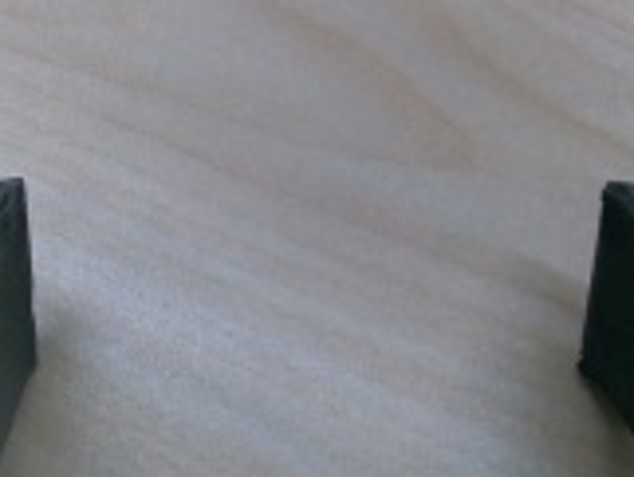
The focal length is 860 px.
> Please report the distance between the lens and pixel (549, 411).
That's 107 millimetres.
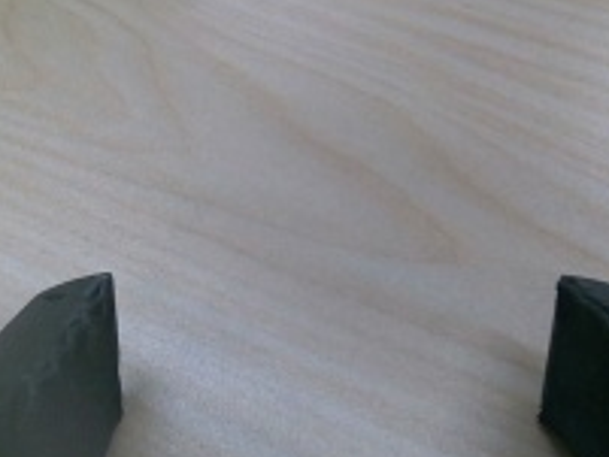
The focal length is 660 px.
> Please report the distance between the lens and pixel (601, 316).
That's 80 millimetres.
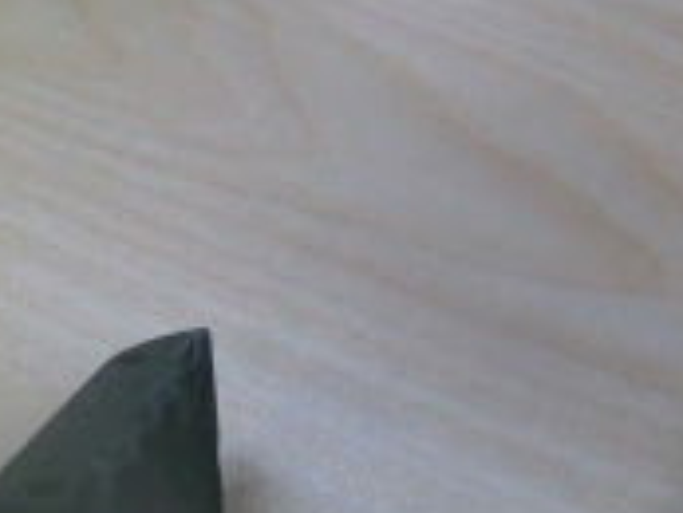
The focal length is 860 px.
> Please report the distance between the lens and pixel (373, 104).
That's 143 millimetres.
